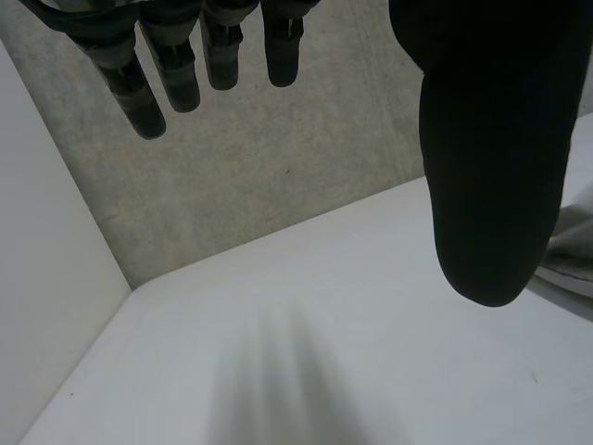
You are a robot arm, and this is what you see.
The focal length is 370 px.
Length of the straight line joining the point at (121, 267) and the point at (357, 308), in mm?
511mm
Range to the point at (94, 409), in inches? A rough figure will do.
13in
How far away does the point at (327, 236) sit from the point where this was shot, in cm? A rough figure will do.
57cm
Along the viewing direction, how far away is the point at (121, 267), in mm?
679mm
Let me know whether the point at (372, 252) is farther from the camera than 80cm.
no
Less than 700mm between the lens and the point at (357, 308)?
yes
